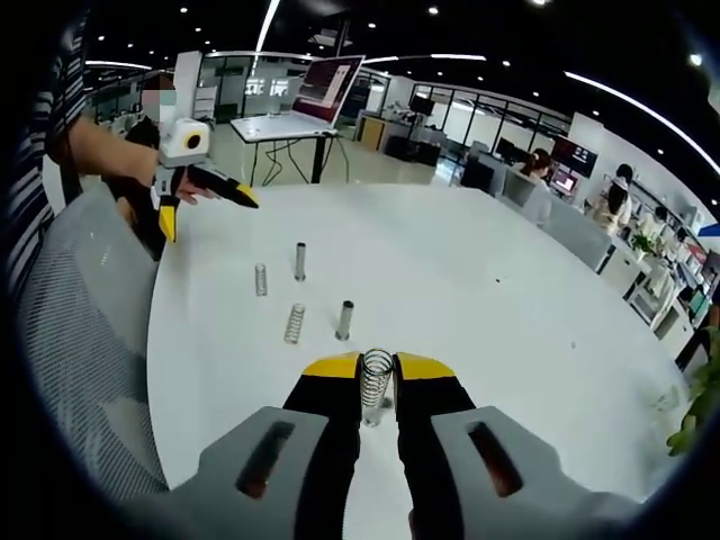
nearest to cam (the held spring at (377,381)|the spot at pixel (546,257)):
held spring at (377,381)
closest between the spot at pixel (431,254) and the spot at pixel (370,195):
spot at pixel (431,254)
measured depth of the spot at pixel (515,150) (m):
3.838
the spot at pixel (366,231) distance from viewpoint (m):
0.540
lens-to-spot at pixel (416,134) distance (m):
4.663
